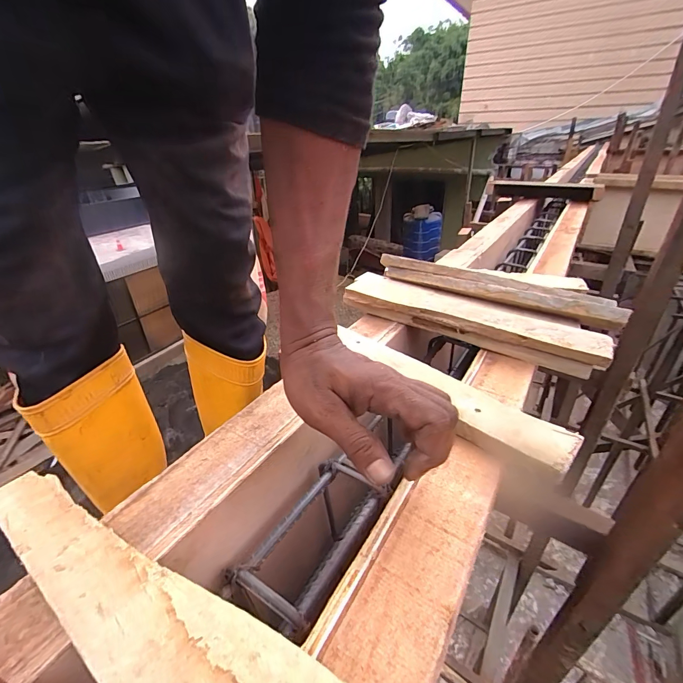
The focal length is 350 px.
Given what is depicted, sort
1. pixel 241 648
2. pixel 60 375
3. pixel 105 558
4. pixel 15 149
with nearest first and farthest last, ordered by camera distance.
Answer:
pixel 241 648, pixel 105 558, pixel 15 149, pixel 60 375

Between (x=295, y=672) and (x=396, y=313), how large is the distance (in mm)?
408

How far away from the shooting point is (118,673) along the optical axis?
174mm

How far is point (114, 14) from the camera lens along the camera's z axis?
0.986 feet

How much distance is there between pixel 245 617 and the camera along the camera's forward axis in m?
0.195

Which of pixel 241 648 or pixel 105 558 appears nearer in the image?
pixel 241 648

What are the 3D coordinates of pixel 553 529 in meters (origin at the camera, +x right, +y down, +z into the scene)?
(0.446, 0.395, 0.740)

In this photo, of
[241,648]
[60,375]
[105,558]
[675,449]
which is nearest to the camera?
[241,648]

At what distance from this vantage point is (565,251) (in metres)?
0.754

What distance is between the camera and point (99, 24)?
0.301m

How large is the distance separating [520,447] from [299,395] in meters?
0.191

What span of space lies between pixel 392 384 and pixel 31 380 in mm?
373

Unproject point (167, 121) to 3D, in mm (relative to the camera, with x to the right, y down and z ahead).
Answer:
(-171, -216, 346)

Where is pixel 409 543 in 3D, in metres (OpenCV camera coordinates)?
(0.048, 0.141, 0.247)

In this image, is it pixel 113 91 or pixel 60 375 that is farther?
pixel 60 375

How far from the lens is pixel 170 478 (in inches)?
11.58

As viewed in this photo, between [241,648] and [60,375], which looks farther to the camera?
[60,375]

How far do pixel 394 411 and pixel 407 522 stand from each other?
0.092 m

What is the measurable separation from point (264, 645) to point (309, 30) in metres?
0.358

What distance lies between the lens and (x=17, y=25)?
286 mm

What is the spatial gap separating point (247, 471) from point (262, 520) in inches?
2.44

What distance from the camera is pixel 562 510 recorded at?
706 millimetres

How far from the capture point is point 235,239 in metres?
0.382
